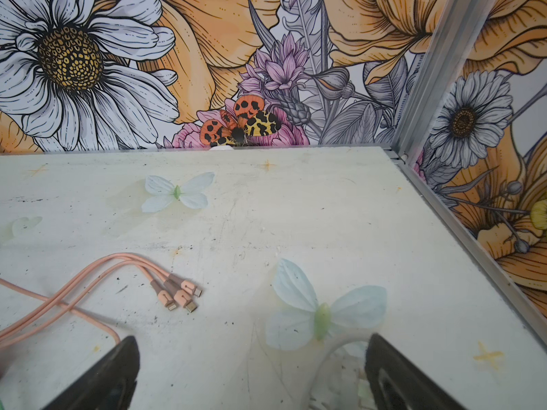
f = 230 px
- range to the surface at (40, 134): 40.3cm
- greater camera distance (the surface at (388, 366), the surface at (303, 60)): The surface at (303, 60)
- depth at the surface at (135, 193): 31.1cm
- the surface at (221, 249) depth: 24.7cm
